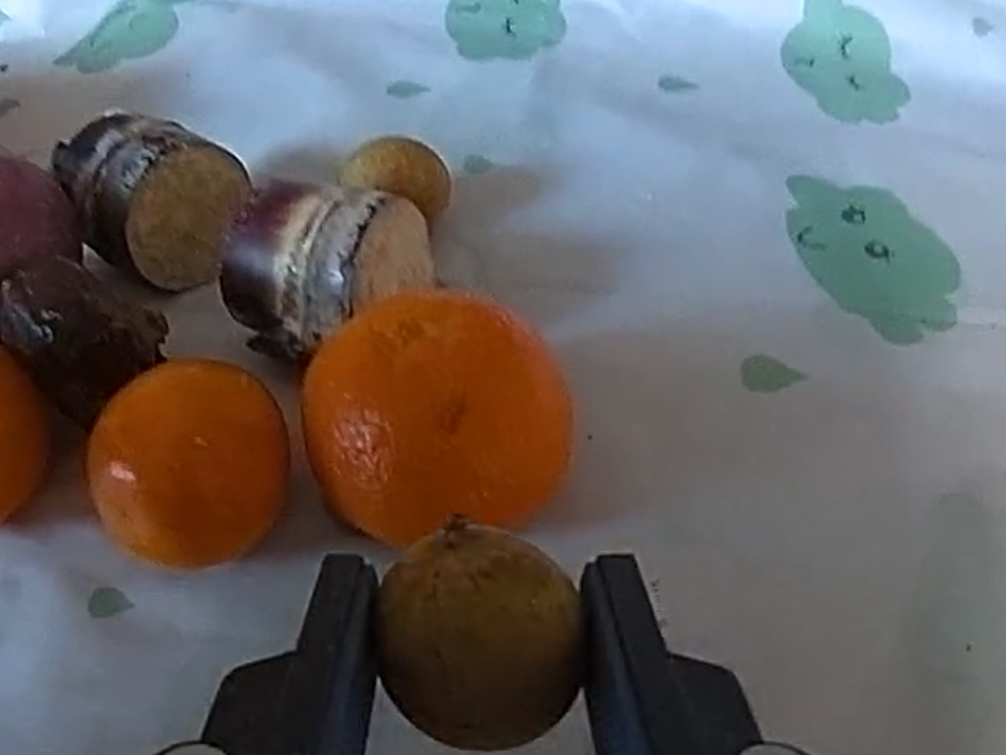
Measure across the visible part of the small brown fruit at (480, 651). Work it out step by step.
Actual span: about 2.7 cm
Opposite edges: (480, 527), (480, 751)
Span in the image = 751 - 527 = 224 px
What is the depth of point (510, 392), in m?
0.156
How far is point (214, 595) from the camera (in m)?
0.163
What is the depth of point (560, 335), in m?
0.210
